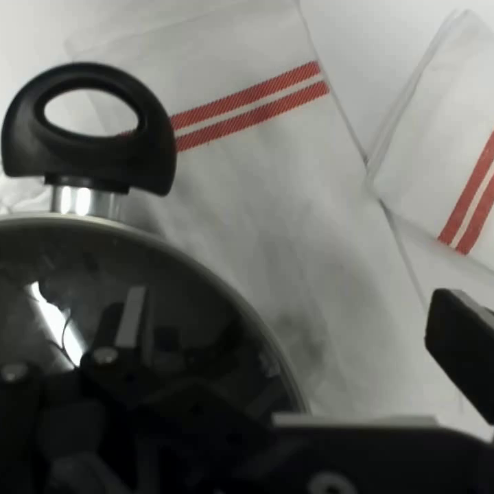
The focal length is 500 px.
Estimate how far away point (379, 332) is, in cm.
35.3
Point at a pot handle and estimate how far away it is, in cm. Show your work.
Position in the image: (121, 162)
Opposite edges: (6, 115), (173, 136)
Size in the image = sqrt((173 - 6)^2 + (136 - 115)^2) = 168 px
Physical size: about 7.6 cm
Distance = focal length * physical size / size in the image = 500 * 7.6 / 168 = 22.6 cm
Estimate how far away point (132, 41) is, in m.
0.341
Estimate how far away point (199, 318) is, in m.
0.238
